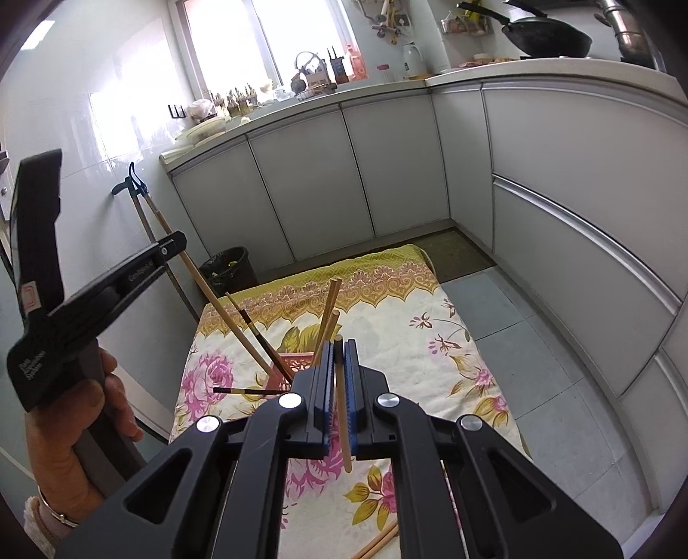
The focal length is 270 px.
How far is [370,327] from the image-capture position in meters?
0.501

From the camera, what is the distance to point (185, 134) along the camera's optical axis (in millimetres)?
982

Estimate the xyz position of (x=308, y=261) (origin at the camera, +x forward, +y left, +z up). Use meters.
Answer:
(1.290, 0.152, 0.114)

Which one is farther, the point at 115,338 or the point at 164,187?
the point at 164,187

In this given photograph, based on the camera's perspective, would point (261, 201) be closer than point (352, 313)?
No

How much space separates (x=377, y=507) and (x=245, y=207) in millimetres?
1149

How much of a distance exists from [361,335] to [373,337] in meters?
0.024

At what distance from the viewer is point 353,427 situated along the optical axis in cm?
6.6

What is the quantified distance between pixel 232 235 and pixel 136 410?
90.8 centimetres

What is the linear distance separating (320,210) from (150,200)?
2.362 feet

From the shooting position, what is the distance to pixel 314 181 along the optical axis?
1.071 meters

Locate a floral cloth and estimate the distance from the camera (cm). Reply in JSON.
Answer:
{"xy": [452, 344], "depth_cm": 41.4}

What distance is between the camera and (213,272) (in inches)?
43.66

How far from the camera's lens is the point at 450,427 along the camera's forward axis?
0.222 feet

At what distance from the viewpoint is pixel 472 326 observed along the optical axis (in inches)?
31.41

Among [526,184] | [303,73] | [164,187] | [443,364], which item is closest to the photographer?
[443,364]

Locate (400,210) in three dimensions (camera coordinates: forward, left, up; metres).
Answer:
(1.194, -0.287, 0.347)

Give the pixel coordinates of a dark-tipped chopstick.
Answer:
(343, 422)

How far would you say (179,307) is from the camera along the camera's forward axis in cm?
85.8
